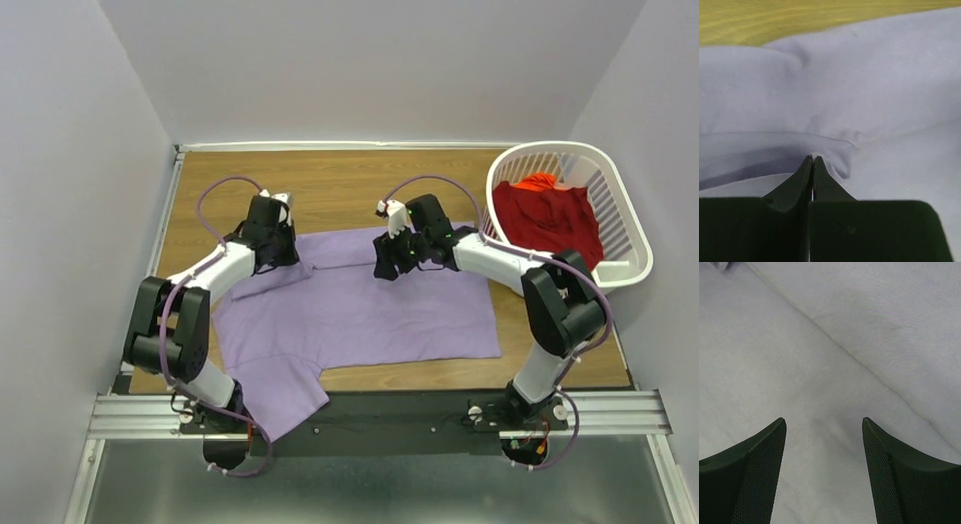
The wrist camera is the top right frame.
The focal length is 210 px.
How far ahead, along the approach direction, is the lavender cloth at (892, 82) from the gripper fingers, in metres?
~0.081 m
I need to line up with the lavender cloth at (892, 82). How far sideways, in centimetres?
Right 7.1 cm
